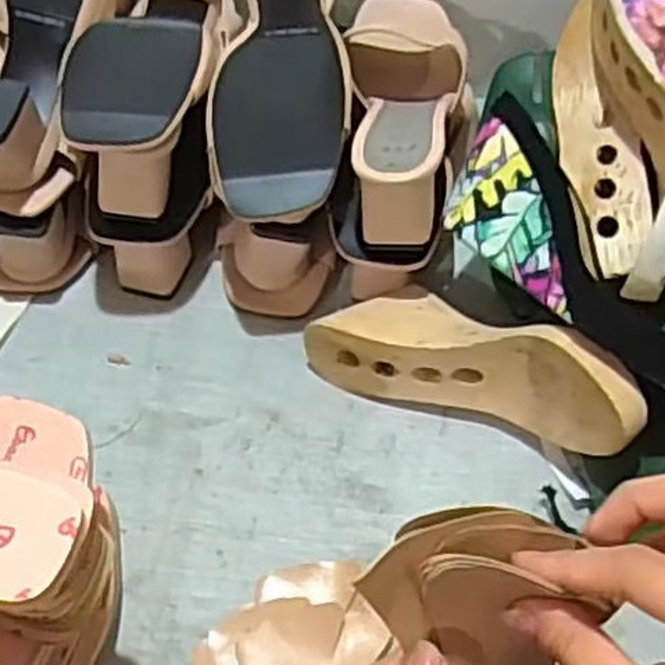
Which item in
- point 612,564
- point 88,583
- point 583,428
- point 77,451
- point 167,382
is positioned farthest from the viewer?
point 167,382

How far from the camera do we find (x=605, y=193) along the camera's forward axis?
2.128 ft

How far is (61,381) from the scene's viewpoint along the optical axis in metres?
0.67

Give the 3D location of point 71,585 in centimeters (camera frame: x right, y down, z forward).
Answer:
(-11.9, 11.6, 41.2)

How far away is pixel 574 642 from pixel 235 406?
1.321 ft

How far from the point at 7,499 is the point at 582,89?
50.3 cm

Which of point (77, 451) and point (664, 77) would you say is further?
point (664, 77)

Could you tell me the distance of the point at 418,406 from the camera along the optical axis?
25.70 inches

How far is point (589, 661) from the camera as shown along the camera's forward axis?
0.914ft

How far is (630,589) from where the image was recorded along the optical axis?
266 mm

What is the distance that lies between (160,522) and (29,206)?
0.24 metres

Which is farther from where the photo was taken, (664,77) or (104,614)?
(664,77)

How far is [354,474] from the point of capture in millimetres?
627

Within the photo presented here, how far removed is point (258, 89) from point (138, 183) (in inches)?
3.97

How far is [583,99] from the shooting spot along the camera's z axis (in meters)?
0.69

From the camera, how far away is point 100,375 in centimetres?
67.6

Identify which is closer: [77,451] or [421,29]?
[77,451]

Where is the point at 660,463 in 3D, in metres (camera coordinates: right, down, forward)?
(0.198, 0.080, 0.562)

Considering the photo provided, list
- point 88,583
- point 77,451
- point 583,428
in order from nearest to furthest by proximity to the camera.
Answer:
point 88,583
point 77,451
point 583,428

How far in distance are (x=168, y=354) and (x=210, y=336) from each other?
34mm

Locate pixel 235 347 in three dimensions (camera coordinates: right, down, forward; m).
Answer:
(-0.072, 0.012, 0.682)

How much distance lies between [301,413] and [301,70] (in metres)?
0.23

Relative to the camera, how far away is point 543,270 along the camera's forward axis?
1.933ft
